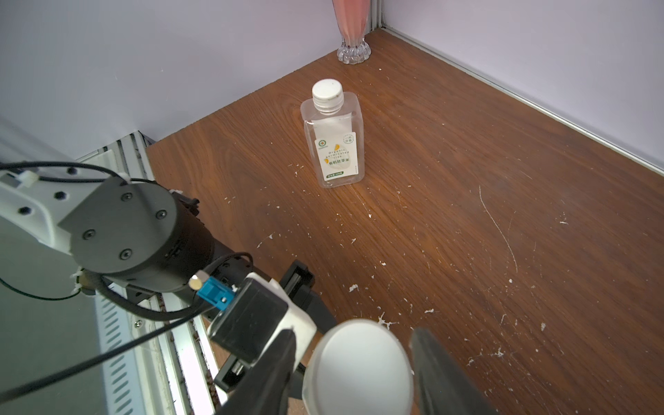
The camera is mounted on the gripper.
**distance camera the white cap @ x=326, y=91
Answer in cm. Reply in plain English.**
The camera sees the white cap @ x=326, y=91 at a depth of 29.7 centimetres.

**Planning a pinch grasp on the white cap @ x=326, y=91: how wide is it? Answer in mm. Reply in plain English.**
Side to side, the width of the white cap @ x=326, y=91 is about 39 millimetres.

